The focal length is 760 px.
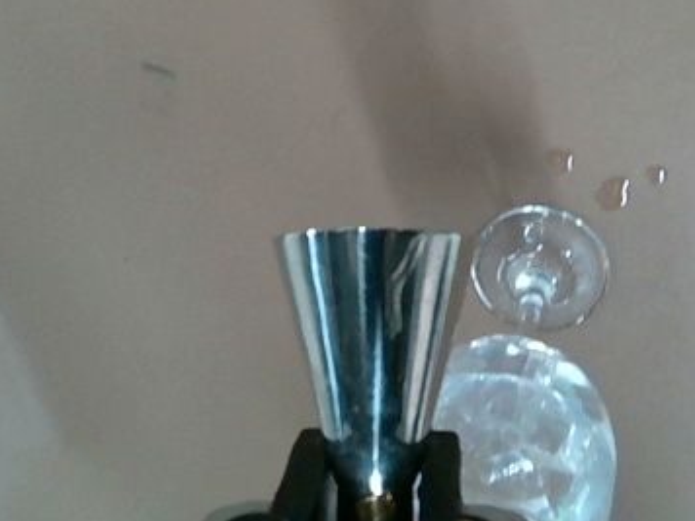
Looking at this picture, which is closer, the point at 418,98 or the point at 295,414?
the point at 418,98

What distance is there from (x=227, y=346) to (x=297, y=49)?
0.613 feet

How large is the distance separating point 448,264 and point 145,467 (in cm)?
44.5

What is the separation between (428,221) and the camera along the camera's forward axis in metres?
0.39

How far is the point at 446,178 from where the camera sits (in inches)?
14.63

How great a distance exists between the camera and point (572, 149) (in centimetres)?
34.4

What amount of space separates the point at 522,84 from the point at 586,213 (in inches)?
2.76

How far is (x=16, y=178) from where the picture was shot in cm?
45.7

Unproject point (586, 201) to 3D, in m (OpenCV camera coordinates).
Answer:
(0.115, -0.028, 0.353)

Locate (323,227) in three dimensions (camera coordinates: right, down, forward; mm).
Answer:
(-12, -18, 406)

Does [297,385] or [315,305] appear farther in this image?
[297,385]

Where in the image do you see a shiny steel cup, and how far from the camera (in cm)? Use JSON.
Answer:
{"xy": [367, 328], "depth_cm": 13.5}

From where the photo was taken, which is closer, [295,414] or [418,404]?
[418,404]

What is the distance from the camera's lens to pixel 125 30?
1.287 ft

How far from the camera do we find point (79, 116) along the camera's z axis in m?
0.42

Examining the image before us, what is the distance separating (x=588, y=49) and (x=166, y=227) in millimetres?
249

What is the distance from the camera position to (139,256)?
454 mm

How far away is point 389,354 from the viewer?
136 millimetres
